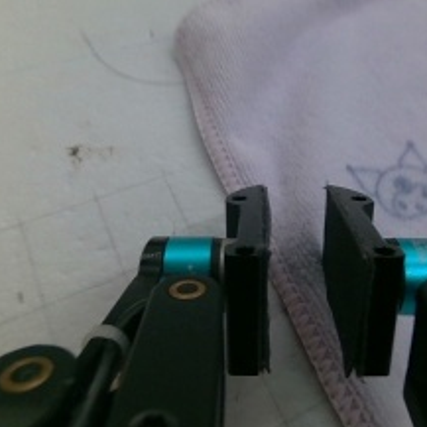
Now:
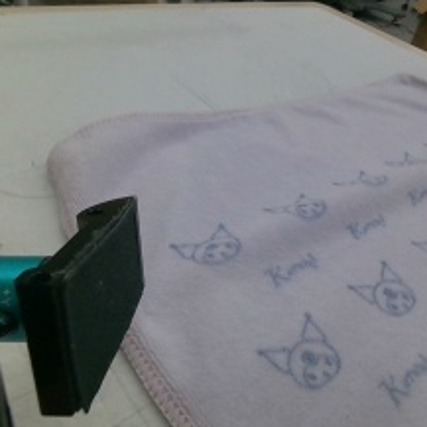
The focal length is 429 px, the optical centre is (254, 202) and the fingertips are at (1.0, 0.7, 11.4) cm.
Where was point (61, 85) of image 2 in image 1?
out of view
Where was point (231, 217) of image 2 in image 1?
[422, 131]
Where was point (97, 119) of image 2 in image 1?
out of view
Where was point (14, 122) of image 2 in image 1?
out of view
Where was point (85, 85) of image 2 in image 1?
out of view
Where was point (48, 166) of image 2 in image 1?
[176, 39]
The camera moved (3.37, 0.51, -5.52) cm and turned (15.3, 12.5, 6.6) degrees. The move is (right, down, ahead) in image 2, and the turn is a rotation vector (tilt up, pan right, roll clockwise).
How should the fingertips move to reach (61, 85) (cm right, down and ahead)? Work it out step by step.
Match in image 1: out of view, so can't triangulate
Depth ~ 27.0 cm
Right of the camera = (x - centre x) * depth / focal length = (61 - 254) * 27.0 / 429 = -12.1 cm
Down from the camera = (y - centre y) * depth / focal length = (85 - 202) * 27.0 / 429 = -7.4 cm
Offset = (right, down, depth) - fingertips = (-12.1, -7.4, 27.0) - (1.0, 0.7, 11.4) = (-13.1, -8.1, 15.6) cm
Between the fingers? no
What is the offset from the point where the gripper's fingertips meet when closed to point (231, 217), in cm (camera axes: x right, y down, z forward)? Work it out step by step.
Match in image 1: (422, 131)
Lens distortion: small
Without the rotation = (422, 131) rotated by (-15.3, -12.5, -6.6) degrees = (317, 235)
Shift in x = 317 - 231 = 86 px
Pixels from centre = 317 - 254 = 63 px
Depth = (focal length * move right - pixels from centre * move ahead) / shift = (429 * 3.37 - 63 * (-5.52)) / 86 = (1445.73 - (-347.76)) / 86 = 1793.49 / 86 = 20.9 cm
Right of the camera = (x - centre x) * depth / focal length = (231 - 254) * 20.9 / 429 = -1.1 cm
Down from the camera = (y - centre y) * depth / focal length = (217 - 202) * 20.9 / 429 = 0.7 cm
Offset = (right, down, depth) - fingertips = (-1.1, 0.7, 20.9) - (1.0, 0.7, 11.4) = (-2.1, 0.0, 9.5) cm
Between the fingers? no
